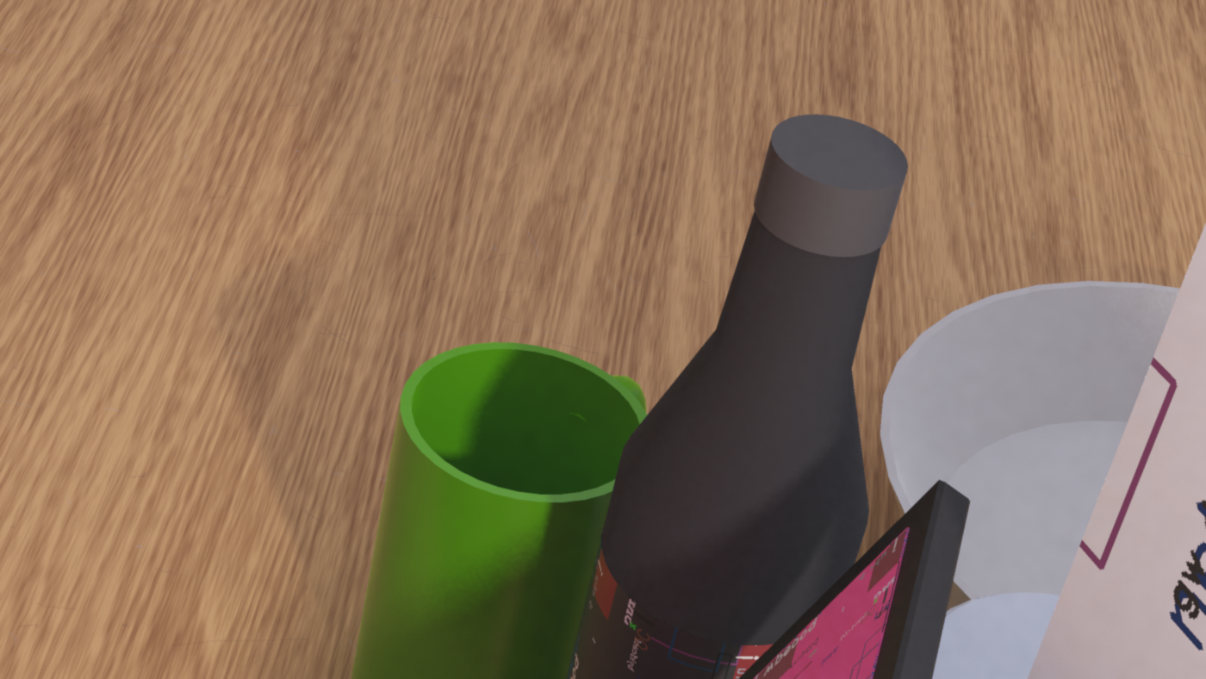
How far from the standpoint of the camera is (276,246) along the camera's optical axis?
871 mm

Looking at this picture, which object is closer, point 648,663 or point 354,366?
point 648,663

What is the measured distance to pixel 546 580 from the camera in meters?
0.640

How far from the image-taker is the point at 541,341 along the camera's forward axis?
85.5 cm

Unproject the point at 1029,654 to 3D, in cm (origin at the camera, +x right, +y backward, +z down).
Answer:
(10.6, -61.4, 7.8)

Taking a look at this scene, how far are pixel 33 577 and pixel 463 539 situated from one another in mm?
152

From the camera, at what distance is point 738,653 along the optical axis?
574 millimetres

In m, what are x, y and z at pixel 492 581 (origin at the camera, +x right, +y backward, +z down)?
(-0.029, -0.639, 0.062)

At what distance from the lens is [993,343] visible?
846mm

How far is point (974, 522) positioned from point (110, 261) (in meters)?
0.304

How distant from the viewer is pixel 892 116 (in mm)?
1032

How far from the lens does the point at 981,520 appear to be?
81.3cm

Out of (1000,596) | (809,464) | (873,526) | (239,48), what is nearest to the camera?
(809,464)

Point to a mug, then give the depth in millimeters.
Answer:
[482, 543], 632 millimeters

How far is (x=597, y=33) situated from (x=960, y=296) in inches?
8.28

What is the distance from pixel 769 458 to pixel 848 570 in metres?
0.038

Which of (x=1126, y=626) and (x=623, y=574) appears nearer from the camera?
(x=1126, y=626)

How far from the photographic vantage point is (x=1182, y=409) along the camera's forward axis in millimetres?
419
